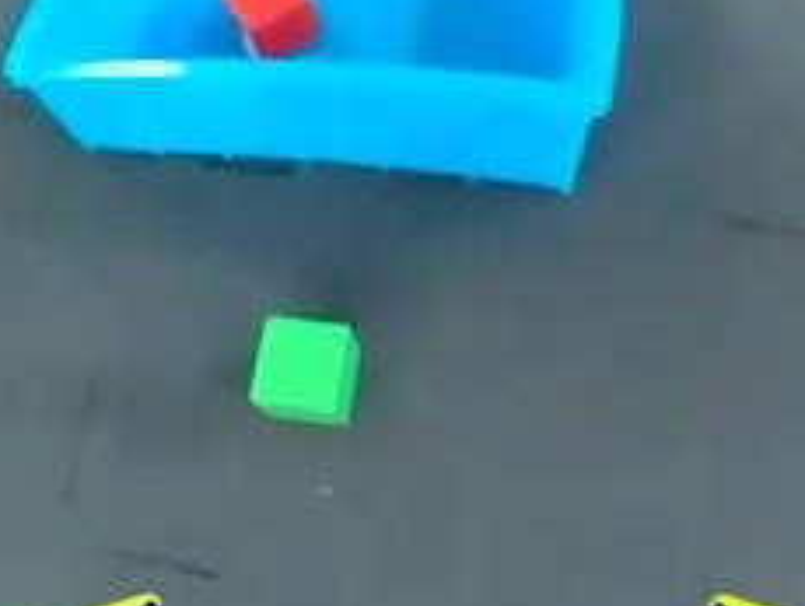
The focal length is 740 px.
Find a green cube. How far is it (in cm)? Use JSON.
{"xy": [306, 369], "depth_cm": 24.2}
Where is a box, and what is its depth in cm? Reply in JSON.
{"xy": [327, 120], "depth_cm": 25.4}
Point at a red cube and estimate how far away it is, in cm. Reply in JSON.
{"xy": [271, 8], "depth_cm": 27.7}
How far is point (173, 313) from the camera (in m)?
0.278
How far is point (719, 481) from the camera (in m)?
0.256
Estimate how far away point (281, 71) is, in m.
0.223
